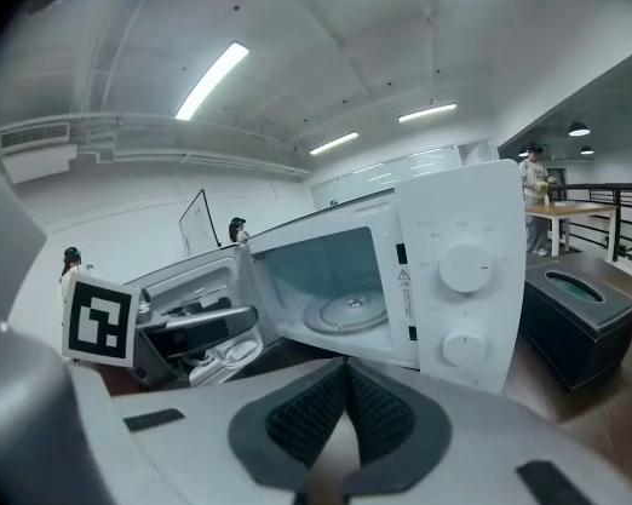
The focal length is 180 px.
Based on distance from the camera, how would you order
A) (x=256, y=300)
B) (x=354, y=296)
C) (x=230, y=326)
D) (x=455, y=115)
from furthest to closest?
(x=455, y=115), (x=354, y=296), (x=256, y=300), (x=230, y=326)

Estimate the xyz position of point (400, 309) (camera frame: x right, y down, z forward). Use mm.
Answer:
(98, 67, 193)

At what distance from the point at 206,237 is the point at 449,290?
7.419 feet

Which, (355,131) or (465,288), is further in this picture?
(355,131)

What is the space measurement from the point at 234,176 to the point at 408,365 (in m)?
4.486

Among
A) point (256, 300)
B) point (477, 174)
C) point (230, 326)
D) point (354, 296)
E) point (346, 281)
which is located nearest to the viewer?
point (477, 174)

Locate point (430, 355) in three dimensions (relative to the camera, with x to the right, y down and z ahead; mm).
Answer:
(115, 105, 146)

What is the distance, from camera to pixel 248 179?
4.102 metres

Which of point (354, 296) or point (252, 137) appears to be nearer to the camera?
point (354, 296)

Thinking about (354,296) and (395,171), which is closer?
(354,296)

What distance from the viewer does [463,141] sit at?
11.022 ft

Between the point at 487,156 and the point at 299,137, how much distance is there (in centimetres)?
492.6

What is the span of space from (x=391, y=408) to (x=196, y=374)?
38.2cm

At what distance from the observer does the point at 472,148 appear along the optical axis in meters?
3.277

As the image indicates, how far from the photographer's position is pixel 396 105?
12.427 feet

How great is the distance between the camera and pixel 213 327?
157 millimetres

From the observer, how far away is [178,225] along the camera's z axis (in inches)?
111.82

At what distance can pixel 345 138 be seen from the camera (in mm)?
4009

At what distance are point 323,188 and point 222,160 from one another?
310.9cm

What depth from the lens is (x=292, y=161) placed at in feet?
16.182

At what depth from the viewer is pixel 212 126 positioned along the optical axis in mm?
2742

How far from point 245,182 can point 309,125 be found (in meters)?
2.282

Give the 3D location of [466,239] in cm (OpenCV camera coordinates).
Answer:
(10.6, -1.2, 10.4)
